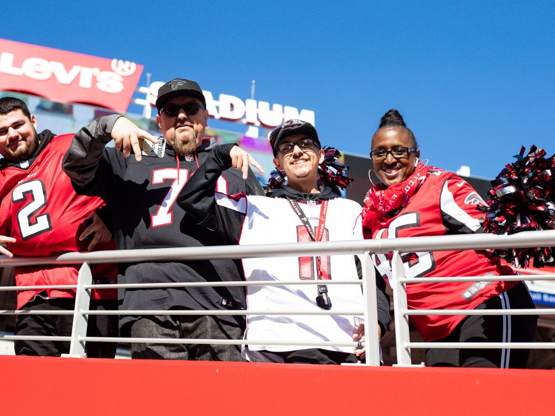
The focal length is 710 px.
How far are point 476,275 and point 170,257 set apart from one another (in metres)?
1.51

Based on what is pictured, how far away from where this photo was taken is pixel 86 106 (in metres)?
20.4

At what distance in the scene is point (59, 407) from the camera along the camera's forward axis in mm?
3504

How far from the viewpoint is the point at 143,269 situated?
3.62m

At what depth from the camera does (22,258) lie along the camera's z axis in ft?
13.0

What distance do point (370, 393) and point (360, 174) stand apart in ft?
60.0

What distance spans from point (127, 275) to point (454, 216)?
1707 mm

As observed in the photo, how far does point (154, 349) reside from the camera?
3.46 metres

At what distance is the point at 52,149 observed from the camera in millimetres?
4353

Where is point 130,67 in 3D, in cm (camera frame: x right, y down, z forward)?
(-472, -450, 2253)

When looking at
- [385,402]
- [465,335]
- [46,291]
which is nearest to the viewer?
[385,402]

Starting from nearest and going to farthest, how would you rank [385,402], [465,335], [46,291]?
[385,402] < [465,335] < [46,291]

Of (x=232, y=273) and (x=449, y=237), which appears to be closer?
(x=449, y=237)

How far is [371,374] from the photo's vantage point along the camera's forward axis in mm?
2857

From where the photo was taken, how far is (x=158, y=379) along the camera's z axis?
129 inches

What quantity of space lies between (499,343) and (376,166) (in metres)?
1.53

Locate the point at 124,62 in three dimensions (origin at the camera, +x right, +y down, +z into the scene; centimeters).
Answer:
(-492, -466, 2259)

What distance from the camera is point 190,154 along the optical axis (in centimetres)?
384

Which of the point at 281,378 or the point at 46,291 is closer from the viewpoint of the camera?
the point at 281,378

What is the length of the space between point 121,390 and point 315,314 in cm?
105

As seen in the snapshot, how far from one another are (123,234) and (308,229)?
1.00 m

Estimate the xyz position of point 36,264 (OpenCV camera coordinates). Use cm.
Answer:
(-135, 32, 392)
